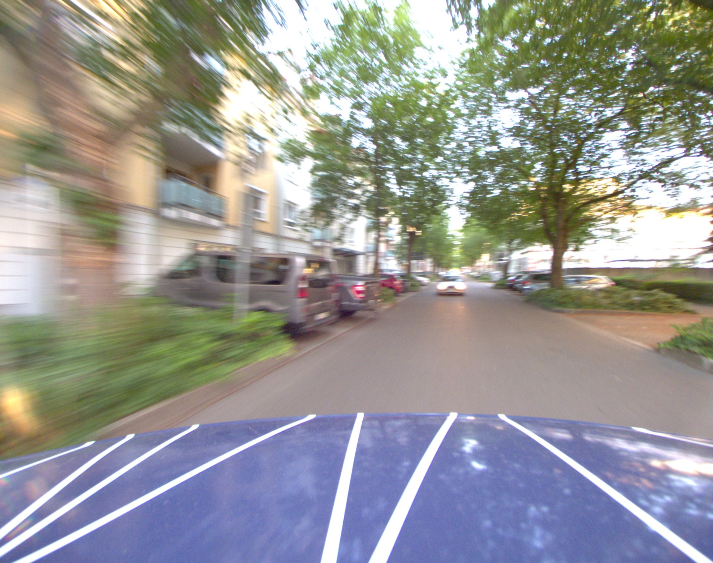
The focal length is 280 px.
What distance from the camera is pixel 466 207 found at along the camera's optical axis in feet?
62.1

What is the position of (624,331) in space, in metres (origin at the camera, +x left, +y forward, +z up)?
(-7.84, 7.97, -1.46)

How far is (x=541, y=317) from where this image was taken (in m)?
10.5

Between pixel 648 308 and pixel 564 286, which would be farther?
pixel 564 286

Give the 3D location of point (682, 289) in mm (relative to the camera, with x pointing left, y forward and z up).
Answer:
(-16373, 13586, -374)

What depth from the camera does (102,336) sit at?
289 centimetres

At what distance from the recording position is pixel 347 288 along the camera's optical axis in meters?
7.12

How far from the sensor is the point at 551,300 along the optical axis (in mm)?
12229

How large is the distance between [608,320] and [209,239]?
15347 mm

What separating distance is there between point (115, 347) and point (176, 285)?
12.5 ft

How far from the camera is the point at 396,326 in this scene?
342 inches

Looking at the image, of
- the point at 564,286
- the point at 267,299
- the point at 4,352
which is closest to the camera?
the point at 4,352

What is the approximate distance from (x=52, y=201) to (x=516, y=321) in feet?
36.3

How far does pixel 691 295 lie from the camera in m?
13.2

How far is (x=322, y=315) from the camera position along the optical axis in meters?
6.43

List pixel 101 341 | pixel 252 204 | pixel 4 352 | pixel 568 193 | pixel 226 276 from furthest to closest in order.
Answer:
pixel 568 193 > pixel 226 276 > pixel 252 204 > pixel 4 352 > pixel 101 341

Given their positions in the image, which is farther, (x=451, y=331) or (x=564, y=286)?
(x=564, y=286)

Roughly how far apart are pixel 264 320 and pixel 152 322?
6.39 ft

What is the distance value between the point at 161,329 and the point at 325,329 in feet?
10.4

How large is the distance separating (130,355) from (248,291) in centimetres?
255

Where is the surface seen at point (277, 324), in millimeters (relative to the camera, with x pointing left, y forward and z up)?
(1475, 5185, -799)

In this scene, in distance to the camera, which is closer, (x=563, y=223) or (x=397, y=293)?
(x=563, y=223)

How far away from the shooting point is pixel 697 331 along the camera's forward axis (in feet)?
16.7
